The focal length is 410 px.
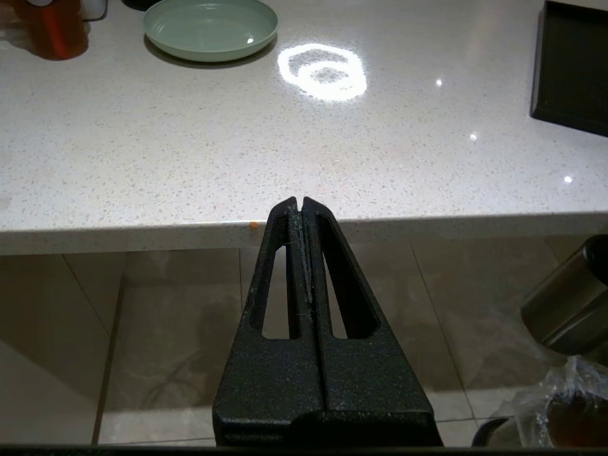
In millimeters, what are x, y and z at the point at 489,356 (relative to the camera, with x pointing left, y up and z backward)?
(-548, -383, -1285)

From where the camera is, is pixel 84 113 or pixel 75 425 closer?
pixel 84 113

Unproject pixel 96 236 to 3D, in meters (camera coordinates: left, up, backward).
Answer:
(0.196, -0.008, -0.375)

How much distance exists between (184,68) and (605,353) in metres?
1.469

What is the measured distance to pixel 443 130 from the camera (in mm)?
520

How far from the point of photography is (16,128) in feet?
1.463

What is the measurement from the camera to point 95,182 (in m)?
0.404

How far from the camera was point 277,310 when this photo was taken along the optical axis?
49.00 inches

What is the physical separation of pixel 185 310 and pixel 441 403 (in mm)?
785

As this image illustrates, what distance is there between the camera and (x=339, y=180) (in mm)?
442

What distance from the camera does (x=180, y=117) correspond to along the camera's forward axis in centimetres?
48.6

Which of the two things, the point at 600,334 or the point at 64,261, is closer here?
the point at 64,261

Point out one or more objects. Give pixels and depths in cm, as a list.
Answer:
- steel bin [594, 292]: 113.5 cm

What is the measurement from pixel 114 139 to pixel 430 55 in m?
0.471

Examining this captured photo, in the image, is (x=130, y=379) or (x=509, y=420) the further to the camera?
(x=130, y=379)

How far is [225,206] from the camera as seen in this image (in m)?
0.399

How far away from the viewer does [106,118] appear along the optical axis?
471 millimetres

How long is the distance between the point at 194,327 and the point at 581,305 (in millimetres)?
1082
